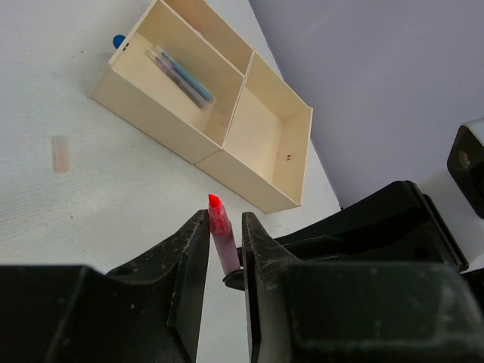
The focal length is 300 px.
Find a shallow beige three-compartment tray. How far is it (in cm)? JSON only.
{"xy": [247, 140], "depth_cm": 54.1}
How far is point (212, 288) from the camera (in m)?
0.411
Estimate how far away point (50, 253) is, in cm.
29.4
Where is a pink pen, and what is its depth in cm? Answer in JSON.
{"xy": [221, 226], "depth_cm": 14.2}
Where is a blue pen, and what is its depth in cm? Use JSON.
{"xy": [178, 68], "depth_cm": 46.1}
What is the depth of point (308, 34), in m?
0.681
